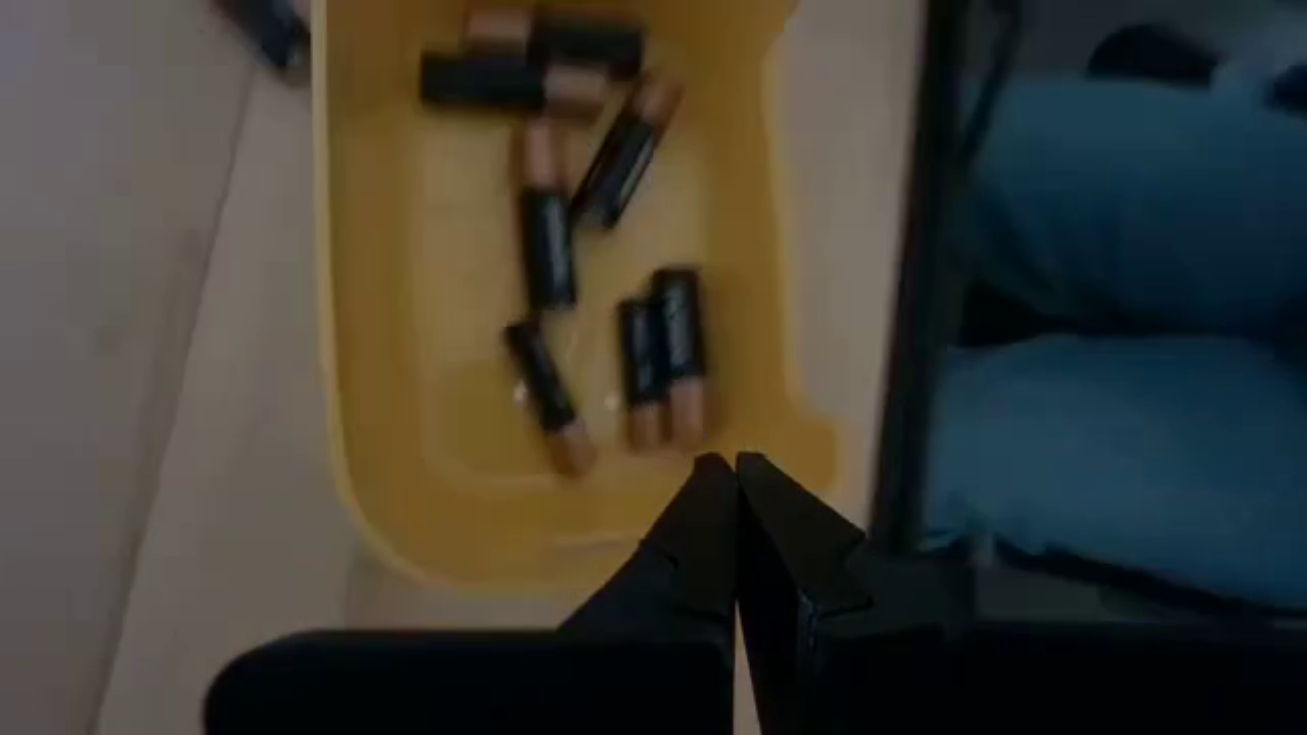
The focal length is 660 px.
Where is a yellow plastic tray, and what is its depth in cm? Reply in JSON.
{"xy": [470, 513], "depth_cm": 17.0}
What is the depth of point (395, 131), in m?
0.17
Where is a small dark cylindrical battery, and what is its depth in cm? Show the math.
Position in the image: (497, 82)
Edge pixels: (422, 78), (607, 91)
Span in the image = sqrt((607 - 422)^2 + (91 - 78)^2) = 185 px
True span: about 4.9 cm
Distance = focal length * true span / span in the image = 660 * 4.9 / 185 = 17.5 cm
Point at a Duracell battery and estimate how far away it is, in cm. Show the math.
Position in the image: (568, 446)
Edge pixels: (517, 325), (582, 475)
Span in the image = sqrt((582 - 517)^2 + (475 - 325)^2) = 163 px
True span: about 4.4 cm
Distance = focal length * true span / span in the image = 660 * 4.4 / 163 = 17.8 cm
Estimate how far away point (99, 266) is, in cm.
15.4
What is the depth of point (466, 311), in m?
0.18
